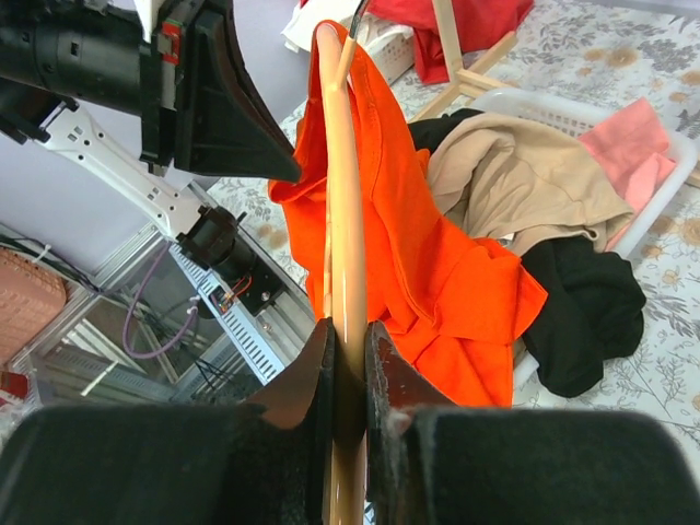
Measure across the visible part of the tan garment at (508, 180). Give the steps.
Real size ≈ 20.0 cm
Endpoints: (435, 152), (623, 225)
Apparent size = √((623 - 435)² + (225 - 152)²) = 202 px
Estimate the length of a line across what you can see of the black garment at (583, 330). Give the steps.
Real size ≈ 13.9 cm
Endpoints: (582, 237), (585, 390)
Apparent size = √((585 - 582)² + (390 - 237)²) = 153 px
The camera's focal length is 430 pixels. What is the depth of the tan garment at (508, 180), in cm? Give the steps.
Distance = focal length × real size / apparent size = 430 × 20.0 / 202 = 42.6 cm
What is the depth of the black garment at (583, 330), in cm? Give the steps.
Distance = focal length × real size / apparent size = 430 × 13.9 / 153 = 39.1 cm
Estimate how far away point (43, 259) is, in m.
0.791
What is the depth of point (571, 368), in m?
0.371
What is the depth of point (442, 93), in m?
0.730
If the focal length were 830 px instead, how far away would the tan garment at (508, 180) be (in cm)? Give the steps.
Distance = focal length × real size / apparent size = 830 × 20.0 / 202 = 82.2 cm
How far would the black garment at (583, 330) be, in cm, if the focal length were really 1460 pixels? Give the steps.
Distance = focal length × real size / apparent size = 1460 × 13.9 / 153 = 132.6 cm
